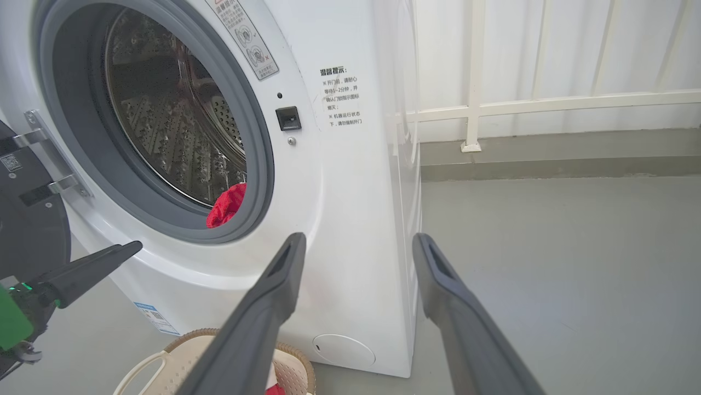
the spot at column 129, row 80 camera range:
42.9 centimeters.
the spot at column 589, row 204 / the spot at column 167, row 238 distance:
99.7 centimeters.
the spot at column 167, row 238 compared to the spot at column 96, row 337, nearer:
The spot at column 167, row 238.
